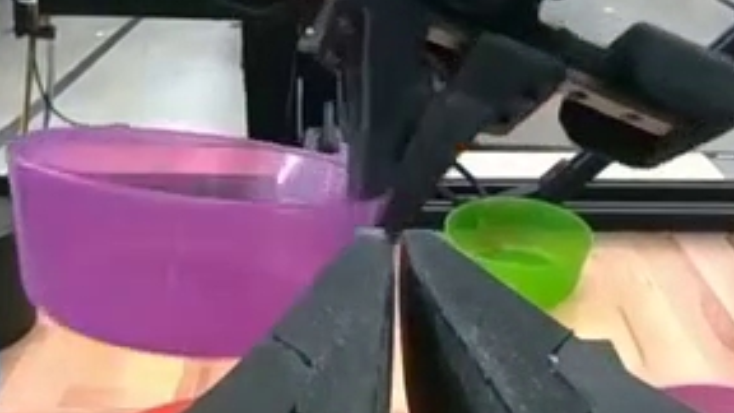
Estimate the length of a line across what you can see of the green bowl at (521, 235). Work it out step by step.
Actual span ≈ 11.2 cm
Opposite edges: (470, 203), (580, 276)
Apparent span = √((580 − 470)² + (276 − 203)²) = 132 px
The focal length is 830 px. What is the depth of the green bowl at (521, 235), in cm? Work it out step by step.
Depth = focal length × actual span / apparent span = 830 × 11.2 / 132 = 70.4 cm
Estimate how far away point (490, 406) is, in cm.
6.6
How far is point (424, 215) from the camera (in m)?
0.763
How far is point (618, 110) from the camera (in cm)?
28.1
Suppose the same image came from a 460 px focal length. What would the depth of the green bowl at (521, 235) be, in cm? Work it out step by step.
Depth = focal length × actual span / apparent span = 460 × 11.2 / 132 = 39.0 cm
